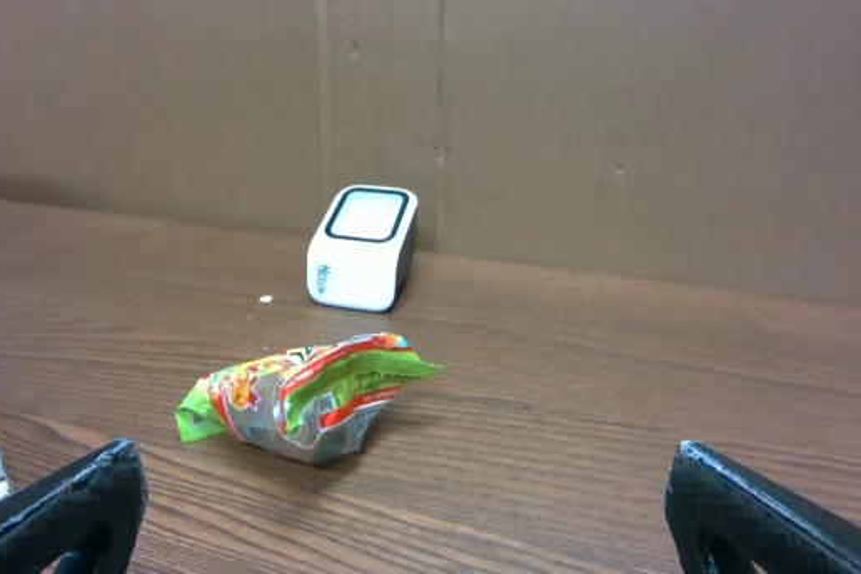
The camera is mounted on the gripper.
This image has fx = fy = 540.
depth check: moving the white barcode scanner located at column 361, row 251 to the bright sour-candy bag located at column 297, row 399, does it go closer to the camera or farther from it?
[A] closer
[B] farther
A
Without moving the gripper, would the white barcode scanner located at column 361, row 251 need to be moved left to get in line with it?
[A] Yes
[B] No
B
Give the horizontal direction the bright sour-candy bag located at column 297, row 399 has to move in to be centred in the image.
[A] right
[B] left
A
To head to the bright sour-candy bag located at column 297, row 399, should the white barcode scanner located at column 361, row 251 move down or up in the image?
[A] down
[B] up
A
